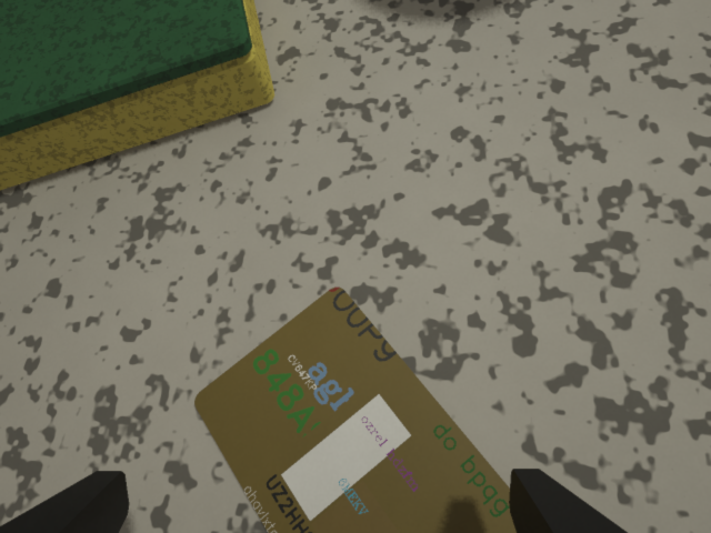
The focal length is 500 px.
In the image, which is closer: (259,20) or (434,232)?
(434,232)

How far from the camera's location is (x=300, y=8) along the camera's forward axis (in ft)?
0.67

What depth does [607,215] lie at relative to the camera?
0.475 ft

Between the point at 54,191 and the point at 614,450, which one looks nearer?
the point at 614,450

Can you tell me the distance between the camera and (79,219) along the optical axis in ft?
0.59

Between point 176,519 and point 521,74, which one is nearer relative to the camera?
point 176,519

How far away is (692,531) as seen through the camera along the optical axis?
0.368 feet

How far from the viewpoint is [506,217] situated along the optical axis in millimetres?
150

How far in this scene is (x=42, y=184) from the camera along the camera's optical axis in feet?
0.62

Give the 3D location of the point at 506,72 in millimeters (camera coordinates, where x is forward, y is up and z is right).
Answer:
(171, 66, 51)

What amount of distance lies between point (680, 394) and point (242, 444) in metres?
0.11

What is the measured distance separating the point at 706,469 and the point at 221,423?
12.0 cm

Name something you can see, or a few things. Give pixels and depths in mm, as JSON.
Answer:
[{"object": "card", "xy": [347, 435], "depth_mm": 133}, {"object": "sponge", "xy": [119, 76], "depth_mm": 162}]

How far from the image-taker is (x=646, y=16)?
0.17m

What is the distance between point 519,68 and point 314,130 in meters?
0.07

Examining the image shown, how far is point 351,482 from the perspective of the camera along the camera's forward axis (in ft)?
0.42

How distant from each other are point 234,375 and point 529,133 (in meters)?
0.12

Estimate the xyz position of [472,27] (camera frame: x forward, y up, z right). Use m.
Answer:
(0.182, 0.086, 0.042)
